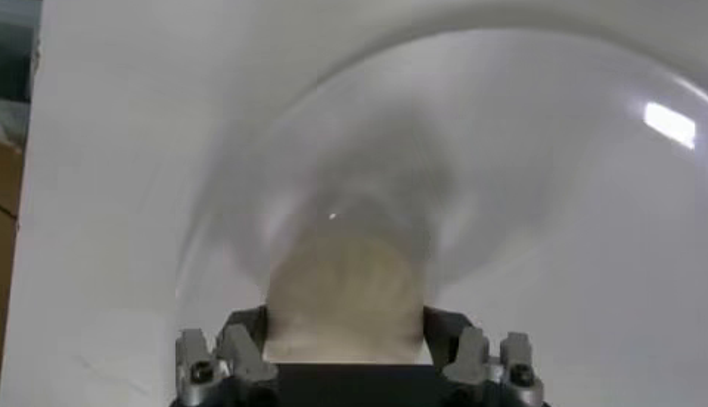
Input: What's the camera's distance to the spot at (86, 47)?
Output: 247 millimetres.
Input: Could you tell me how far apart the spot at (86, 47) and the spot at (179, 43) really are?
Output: 50 millimetres.
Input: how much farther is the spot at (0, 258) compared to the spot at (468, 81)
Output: 675 millimetres.
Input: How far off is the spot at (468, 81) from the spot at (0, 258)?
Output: 1027 millimetres.
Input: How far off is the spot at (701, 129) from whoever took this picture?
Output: 235 millimetres.
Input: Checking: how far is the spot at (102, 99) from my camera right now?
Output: 248 millimetres.
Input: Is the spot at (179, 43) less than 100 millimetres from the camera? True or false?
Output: False.
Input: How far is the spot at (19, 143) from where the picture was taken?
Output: 805 millimetres.
